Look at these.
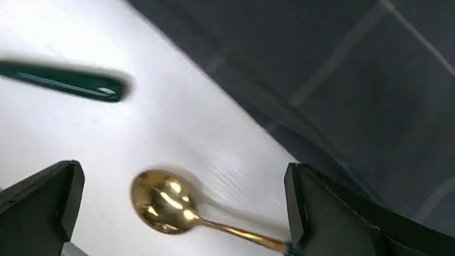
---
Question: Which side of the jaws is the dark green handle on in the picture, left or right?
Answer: Left

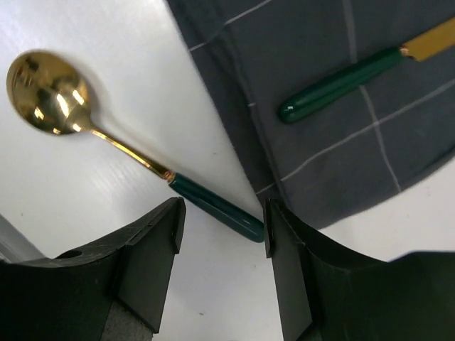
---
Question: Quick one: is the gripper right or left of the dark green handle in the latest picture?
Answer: Left

